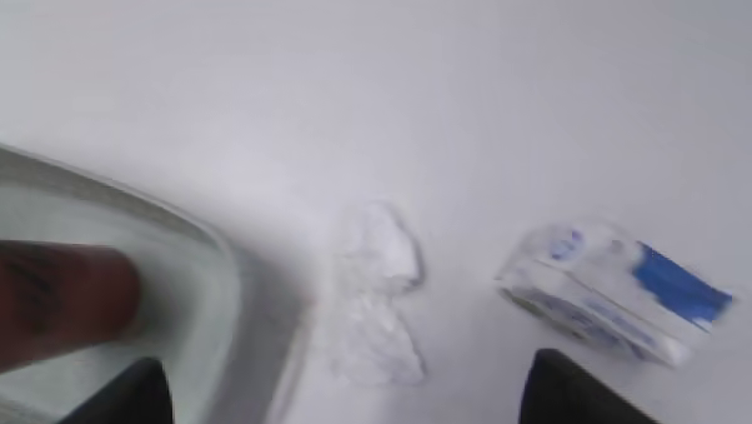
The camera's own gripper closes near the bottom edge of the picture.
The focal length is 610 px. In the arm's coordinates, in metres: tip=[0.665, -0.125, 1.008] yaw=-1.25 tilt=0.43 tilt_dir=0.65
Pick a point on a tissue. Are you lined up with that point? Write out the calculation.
Tissue: at (375, 300)
Where the gripper would land: (399, 316)
Error right in the image ≈ -0.013 m
Error up in the image ≈ 0.009 m
Image right, in the arm's axes = (cos(yaw), sin(yaw)) = (cos(-1.25), sin(-1.25)) = (0.315, -0.949)
Image up, in the arm's axes = (-sin(yaw), cos(yaw)) = (0.949, 0.315)
Move = error right * image right + error up * image up = -0.013 * (0.315, -0.949) + 0.009 * (0.949, 0.315) = (0.004, 0.015) m
New position = tip + move = (0.665, -0.125) + (0.004, 0.015) = (0.669, -0.110) m
Length of the move = sqrt(0.004^2 + 0.015^2) = 0.016 m
Lined up (within 0.02 m)? 0.016 < 0.02, so yes
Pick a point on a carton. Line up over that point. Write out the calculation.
Carton: at (615, 294)
Where the gripper would land: (399, 316)
Error right in the image ≈ 0.086 m
Error up in the image ≈ 0.016 m
Image right, in the arm's axes = (cos(yaw), sin(yaw)) = (cos(-1.25), sin(-1.25)) = (0.315, -0.949)
Image up, in the arm's axes = (-sin(yaw), cos(yaw)) = (0.949, 0.315)
Move = error right * image right + error up * image up = 0.086 * (0.315, -0.949) + 0.016 * (0.949, 0.315) = (0.042, -0.077) m
New position = tip + move = (0.665, -0.125) + (0.042, -0.077) = (0.707, -0.202) m
Length of the move = sqrt(0.042^2 + (-0.077)^2) = 0.088 m
Lined up before moving (within 0.02 m)? 0.088 >= 0.02, so no
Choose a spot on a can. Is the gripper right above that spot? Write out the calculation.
Can: at (40, 308)
Where the gripper would land: (399, 316)
Error right in the image ≈ -0.137 m
Error up in the image ≈ 0.012 m
Image right, in the arm's axes = (cos(yaw), sin(yaw)) = (cos(-1.25), sin(-1.25)) = (0.315, -0.949)
Image up, in the arm's axes = (-sin(yaw), cos(yaw)) = (0.949, 0.315)
Move = error right * image right + error up * image up = -0.137 * (0.315, -0.949) + 0.012 * (0.949, 0.315) = (-0.032, 0.134) m
New position = tip + move = (0.665, -0.125) + (-0.032, 0.134) = (0.633, 0.009) m
Length of the move = sqrt((-0.032)^2 + 0.134^2) = 0.138 m
Lined up (within 0.02 m)? 0.138 >= 0.02, so no
